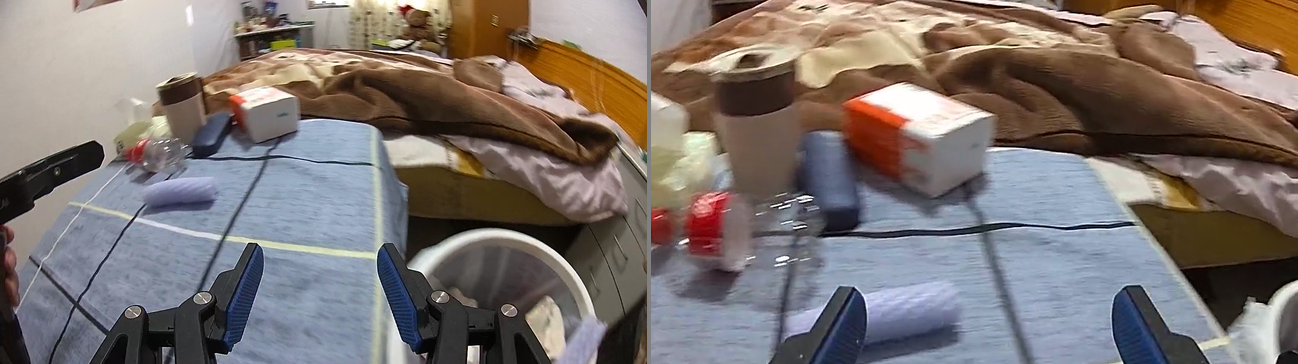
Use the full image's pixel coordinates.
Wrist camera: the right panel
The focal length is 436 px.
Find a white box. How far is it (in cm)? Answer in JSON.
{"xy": [922, 137], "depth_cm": 38.0}
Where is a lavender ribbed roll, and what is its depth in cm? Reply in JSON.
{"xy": [902, 315], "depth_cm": 25.4}
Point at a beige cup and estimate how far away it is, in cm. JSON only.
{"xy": [756, 132], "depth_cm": 33.0}
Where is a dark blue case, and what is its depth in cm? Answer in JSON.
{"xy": [831, 180], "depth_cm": 37.7}
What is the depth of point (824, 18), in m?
1.218
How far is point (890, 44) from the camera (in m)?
0.801
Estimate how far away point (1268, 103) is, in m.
0.851
